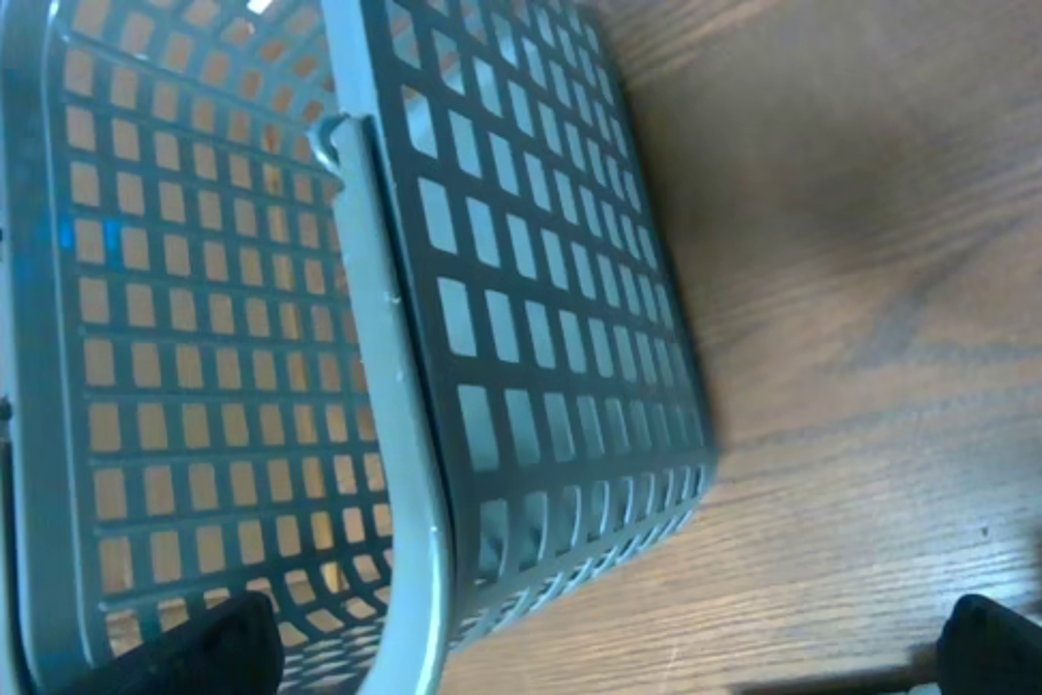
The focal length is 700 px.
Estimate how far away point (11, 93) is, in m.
0.30
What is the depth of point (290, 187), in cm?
44.3
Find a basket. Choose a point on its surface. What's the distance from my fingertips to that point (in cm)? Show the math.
Where the fingertips would meet: at (596, 633), depth ≈ 9.5 cm
Basket: at (352, 406), depth ≈ 43.5 cm
Forward = object depth - fingertip depth = 43.5 - 9.5 = 34.0 cm
Right of the fingertips ≈ -15.6 cm
Down from the fingertips ≈ -2.2 cm
Straight-line distance = sqrt(forward^2 + right^2 + down^2) = sqrt(34.0^2 + (-15.6)^2 + (-2.2)^2) = 37.5 cm
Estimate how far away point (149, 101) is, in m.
0.36
